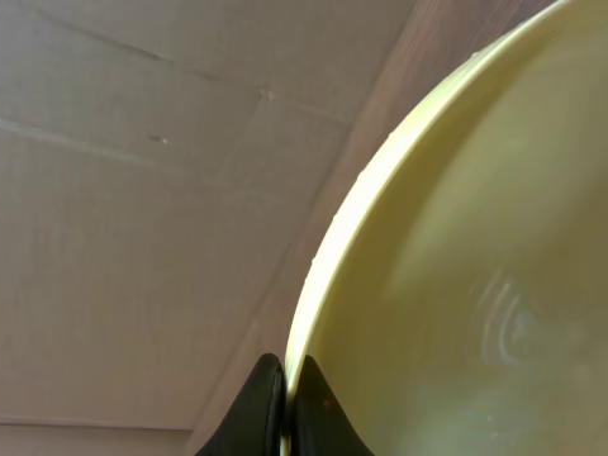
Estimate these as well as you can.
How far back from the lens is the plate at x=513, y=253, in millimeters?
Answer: 123 millimeters, roughly.
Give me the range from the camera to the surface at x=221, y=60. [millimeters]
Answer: Approximately 479 millimeters.
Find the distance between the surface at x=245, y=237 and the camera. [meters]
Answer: Maybe 0.645 meters.
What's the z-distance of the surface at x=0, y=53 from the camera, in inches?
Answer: Roughly 16.7 inches.
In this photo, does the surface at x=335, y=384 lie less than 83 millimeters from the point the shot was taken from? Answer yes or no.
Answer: No.
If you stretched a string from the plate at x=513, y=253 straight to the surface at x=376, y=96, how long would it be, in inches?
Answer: 17.0 inches
